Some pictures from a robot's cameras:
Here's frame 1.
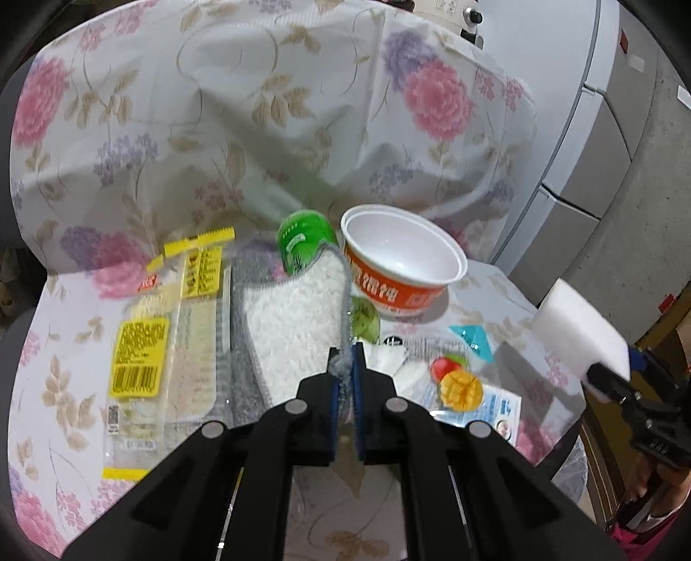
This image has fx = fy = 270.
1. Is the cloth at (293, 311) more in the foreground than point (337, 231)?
yes
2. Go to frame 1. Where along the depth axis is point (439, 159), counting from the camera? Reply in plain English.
That's 29.9 cm.
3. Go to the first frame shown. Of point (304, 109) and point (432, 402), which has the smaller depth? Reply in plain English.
Point (432, 402), I think.
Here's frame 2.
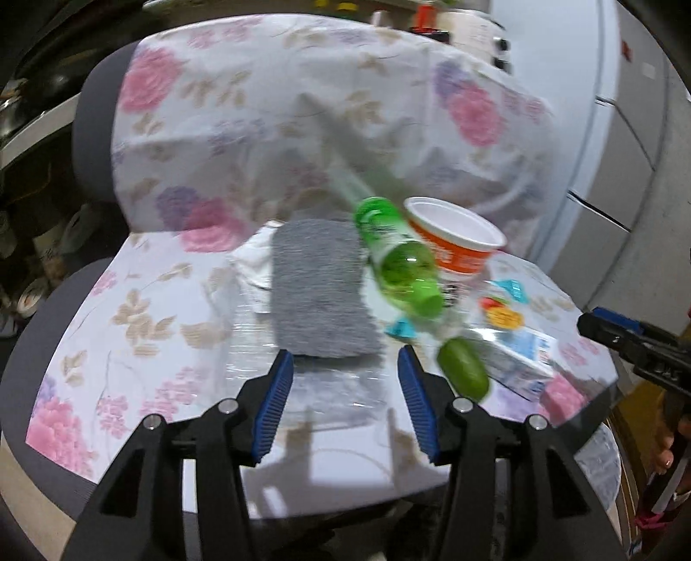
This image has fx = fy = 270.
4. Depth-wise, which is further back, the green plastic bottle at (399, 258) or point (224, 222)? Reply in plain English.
Point (224, 222), it's more distant.
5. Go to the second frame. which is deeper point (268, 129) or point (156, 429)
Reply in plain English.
That's point (268, 129).
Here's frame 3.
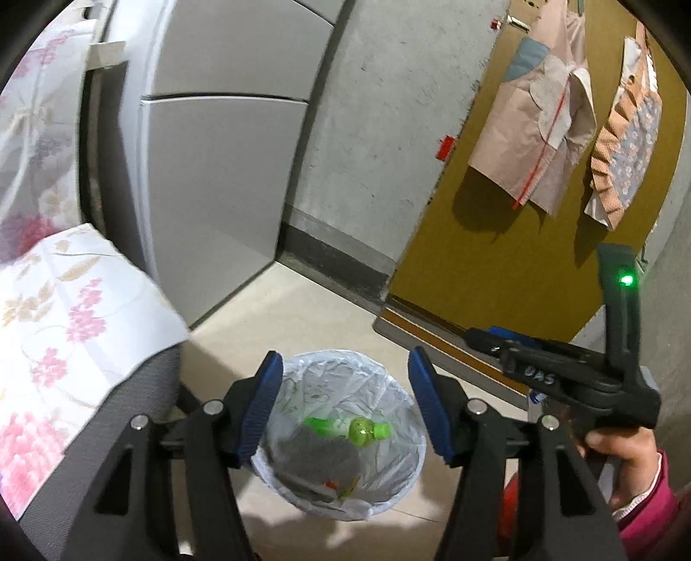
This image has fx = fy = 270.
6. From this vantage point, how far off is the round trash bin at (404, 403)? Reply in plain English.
Close to 41.3 cm.
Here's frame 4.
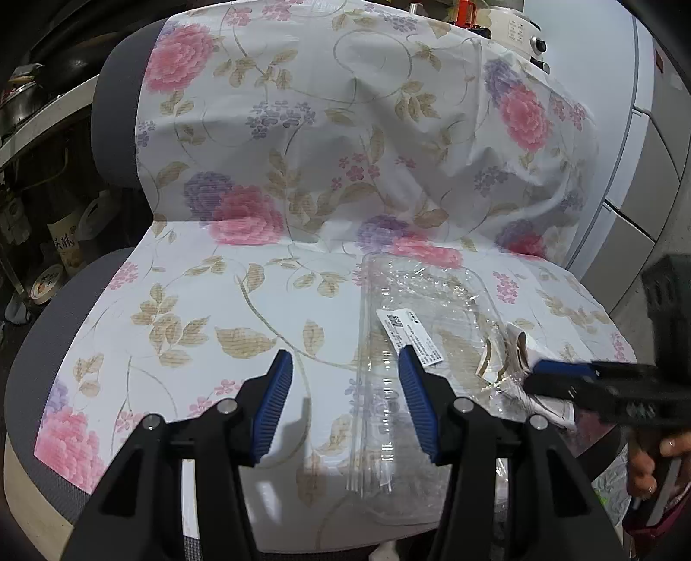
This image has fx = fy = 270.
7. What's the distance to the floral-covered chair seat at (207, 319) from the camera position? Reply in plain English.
I'd estimate 21.6 cm.
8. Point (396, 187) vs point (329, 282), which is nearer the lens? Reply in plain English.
Point (329, 282) is nearer.
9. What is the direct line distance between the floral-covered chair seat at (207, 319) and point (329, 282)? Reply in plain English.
~12.3 cm
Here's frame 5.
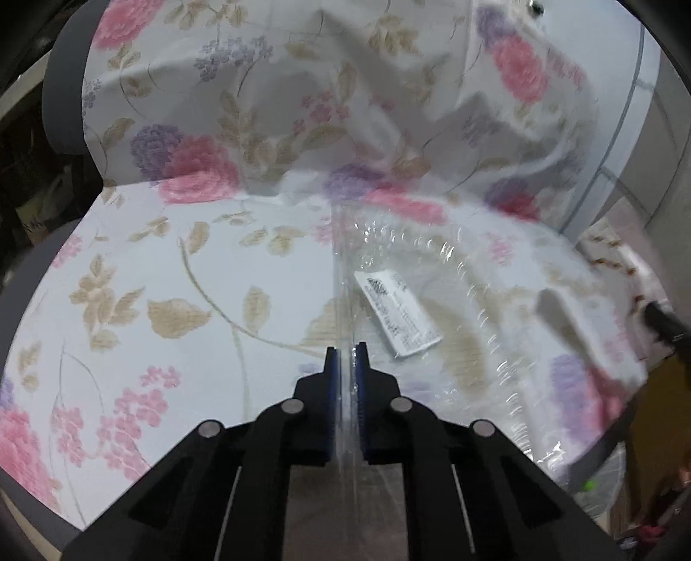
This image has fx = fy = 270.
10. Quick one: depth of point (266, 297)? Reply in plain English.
Roughly 16.2 cm.
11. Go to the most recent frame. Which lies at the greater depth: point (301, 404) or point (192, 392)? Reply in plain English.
The more distant is point (192, 392).
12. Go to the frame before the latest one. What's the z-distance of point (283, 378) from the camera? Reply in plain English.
It's about 10.5 cm away.
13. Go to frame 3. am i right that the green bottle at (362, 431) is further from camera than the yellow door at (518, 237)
no
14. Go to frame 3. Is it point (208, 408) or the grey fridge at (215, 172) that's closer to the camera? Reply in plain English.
Point (208, 408) is in front.
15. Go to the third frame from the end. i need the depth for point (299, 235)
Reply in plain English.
Around 98.6 cm.
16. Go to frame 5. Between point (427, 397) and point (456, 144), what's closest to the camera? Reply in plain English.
The closer one is point (427, 397).
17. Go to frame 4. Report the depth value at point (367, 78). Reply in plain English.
22.9 cm from the camera.
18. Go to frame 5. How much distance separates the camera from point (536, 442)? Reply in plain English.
Its depth is about 12.1 cm.
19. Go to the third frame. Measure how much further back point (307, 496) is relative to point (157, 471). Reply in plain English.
22.1 cm farther.
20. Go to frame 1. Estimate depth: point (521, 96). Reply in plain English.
Depth: 26.6 cm.
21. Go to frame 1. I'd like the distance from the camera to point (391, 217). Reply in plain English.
Somewhere near 32.2 cm.
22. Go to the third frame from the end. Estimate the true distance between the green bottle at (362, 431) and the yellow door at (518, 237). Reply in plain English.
Somewhere around 64.8 cm.
